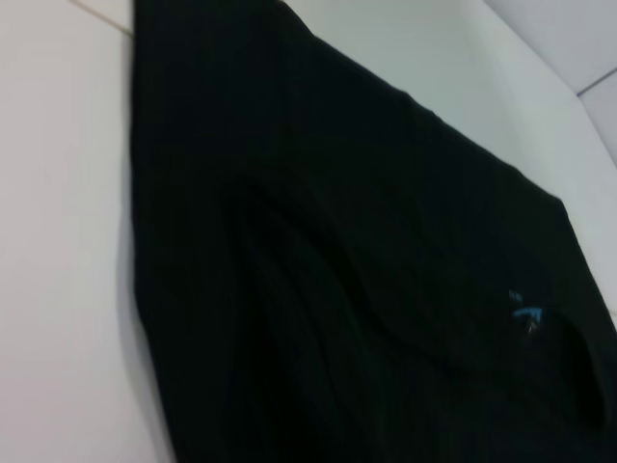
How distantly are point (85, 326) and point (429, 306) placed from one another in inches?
8.36

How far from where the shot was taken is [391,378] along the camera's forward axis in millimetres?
288

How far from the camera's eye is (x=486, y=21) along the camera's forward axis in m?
0.88

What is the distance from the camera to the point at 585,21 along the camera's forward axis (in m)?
0.95

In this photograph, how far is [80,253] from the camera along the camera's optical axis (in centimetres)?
20.9

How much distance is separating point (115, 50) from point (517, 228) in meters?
0.38

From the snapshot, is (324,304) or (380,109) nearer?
(324,304)

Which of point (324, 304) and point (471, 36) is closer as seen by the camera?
point (324, 304)

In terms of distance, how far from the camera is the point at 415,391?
0.30 m

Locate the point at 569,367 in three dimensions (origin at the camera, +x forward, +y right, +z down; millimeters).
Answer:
(439, 198, 99)

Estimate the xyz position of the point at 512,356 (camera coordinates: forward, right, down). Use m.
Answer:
(0.385, 0.137, 0.080)

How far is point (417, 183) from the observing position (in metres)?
0.43

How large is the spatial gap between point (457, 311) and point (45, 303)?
255mm

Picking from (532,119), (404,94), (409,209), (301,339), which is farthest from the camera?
(532,119)

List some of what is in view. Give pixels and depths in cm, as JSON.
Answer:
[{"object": "shirt", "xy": [366, 271], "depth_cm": 32.0}]

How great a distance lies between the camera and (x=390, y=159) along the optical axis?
1.366 ft

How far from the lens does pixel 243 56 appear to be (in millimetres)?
350

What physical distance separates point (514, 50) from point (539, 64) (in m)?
0.10
